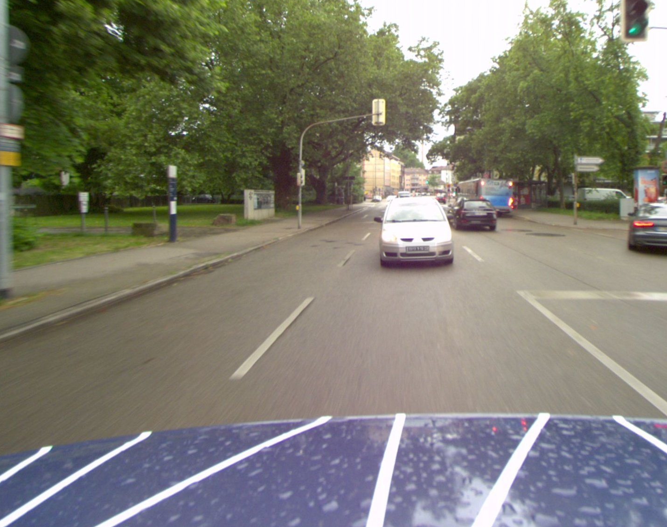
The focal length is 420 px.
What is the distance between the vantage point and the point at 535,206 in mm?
35080

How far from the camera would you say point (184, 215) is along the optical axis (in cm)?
3296

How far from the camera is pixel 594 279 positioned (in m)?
7.82

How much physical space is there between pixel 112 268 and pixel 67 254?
2.06 m

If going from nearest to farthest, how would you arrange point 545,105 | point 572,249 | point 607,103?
point 572,249 → point 607,103 → point 545,105

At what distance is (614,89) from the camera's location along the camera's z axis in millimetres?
22105

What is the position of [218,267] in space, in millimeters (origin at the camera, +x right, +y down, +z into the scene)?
(-2775, 15, 11649)

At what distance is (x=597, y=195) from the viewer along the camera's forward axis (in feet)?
114

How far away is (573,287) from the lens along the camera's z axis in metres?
7.20

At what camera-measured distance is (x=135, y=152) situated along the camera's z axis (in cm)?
2514

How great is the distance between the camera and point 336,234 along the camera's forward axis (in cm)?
1947

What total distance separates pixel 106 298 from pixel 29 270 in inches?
125

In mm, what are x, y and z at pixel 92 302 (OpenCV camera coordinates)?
(-3832, 562, 7916)

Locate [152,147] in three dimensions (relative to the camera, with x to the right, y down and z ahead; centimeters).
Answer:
(-1164, -789, 2971)

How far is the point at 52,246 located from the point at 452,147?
152ft

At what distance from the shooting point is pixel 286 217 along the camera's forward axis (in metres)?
29.9

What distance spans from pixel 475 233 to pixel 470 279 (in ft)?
32.5

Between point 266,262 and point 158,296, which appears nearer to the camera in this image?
point 158,296

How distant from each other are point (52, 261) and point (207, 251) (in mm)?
3811

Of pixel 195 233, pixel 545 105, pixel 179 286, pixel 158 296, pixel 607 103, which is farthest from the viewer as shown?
pixel 545 105

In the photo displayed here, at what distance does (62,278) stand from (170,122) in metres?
19.4

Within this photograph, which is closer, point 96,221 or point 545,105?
point 96,221

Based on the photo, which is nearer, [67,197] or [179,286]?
[179,286]
